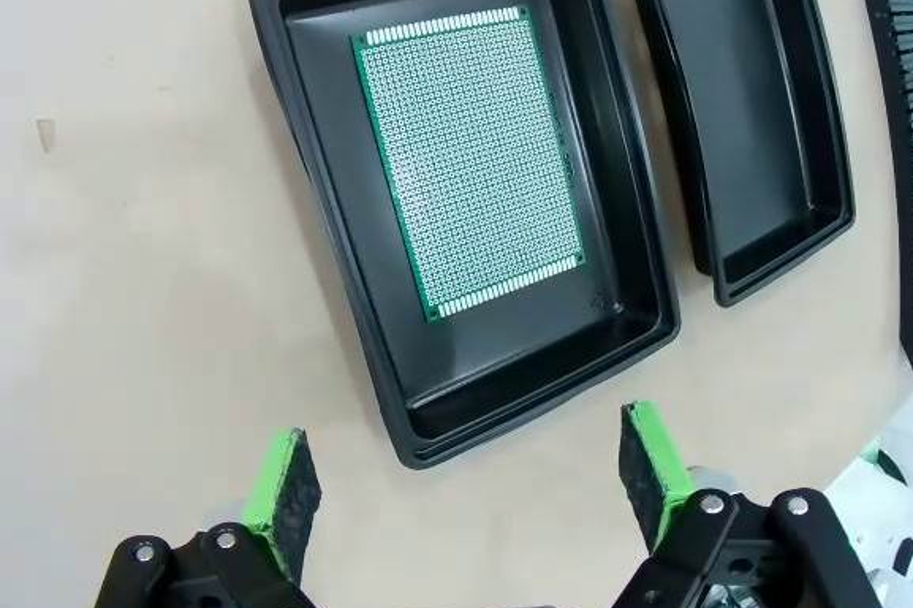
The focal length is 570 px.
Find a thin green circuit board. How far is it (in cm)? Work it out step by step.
Pixel: (469, 136)
Opposite edges: (438, 20), (509, 292)
Apparent size = √((509 − 438)² + (292 − 20)²) = 281 px
True size ≈ 11.6 cm
Distance = focal length × true size ÷ apparent size = 570 × 11.6 ÷ 281 = 23.5 cm
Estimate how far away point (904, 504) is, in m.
0.529
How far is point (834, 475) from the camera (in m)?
0.392
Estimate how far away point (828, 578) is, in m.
0.069
